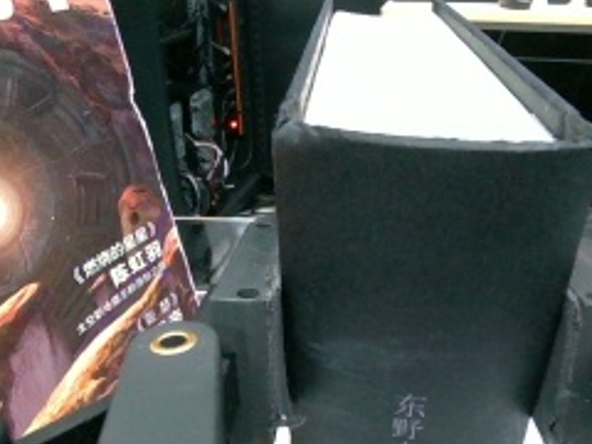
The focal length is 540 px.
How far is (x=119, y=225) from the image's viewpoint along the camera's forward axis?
0.21 meters

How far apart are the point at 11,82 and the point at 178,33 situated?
1.68m

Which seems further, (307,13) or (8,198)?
(307,13)

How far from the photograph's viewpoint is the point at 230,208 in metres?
1.82

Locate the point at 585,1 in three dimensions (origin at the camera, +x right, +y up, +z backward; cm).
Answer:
(71.3, 54.4, -125.9)

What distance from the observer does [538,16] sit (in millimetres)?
1186

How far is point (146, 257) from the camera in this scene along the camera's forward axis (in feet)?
0.72

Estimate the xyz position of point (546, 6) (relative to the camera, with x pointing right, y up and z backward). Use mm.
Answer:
(599, 516, -1234)

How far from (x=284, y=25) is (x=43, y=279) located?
1642mm

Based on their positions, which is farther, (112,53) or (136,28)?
(136,28)

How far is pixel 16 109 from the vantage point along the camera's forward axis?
0.561 feet

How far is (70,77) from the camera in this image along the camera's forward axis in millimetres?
186

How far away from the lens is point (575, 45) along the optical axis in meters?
1.58

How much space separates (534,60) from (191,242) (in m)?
1.68

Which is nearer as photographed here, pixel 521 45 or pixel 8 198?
pixel 8 198

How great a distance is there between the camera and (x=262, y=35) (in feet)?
5.76

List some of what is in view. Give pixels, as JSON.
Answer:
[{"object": "black book", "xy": [425, 289]}]

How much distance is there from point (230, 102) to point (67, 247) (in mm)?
1758
